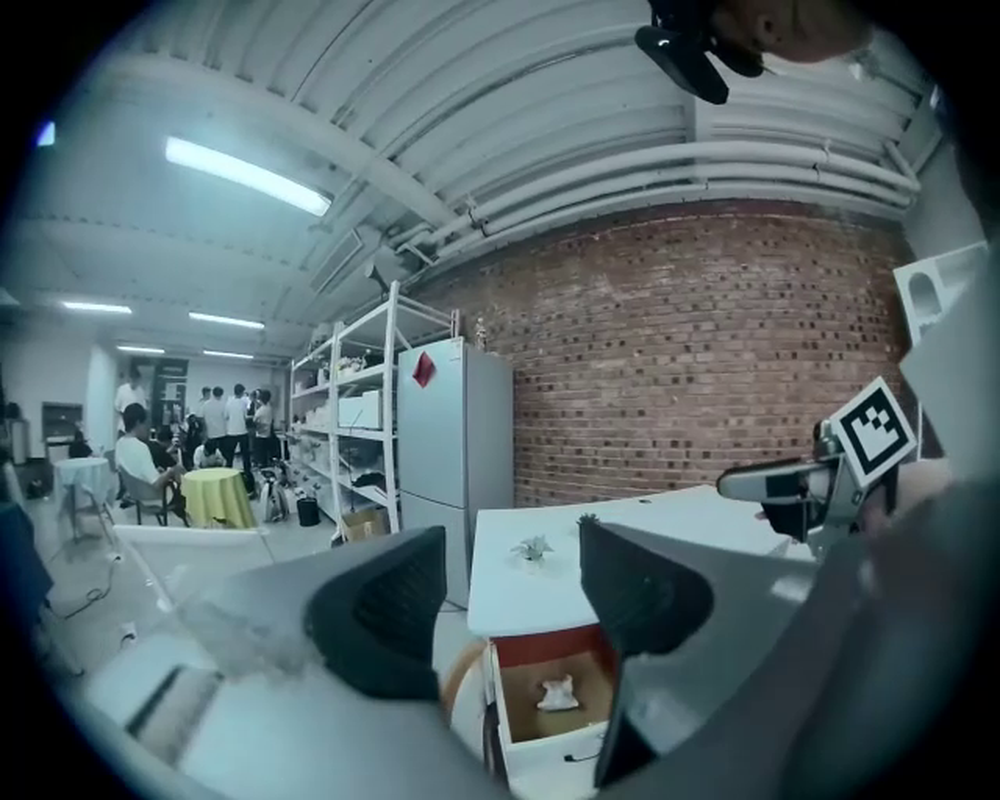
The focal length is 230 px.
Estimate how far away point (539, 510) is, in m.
0.902
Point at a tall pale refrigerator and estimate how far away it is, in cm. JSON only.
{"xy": [457, 421], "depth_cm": 107.8}
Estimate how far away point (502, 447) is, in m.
1.374
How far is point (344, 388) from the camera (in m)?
1.880
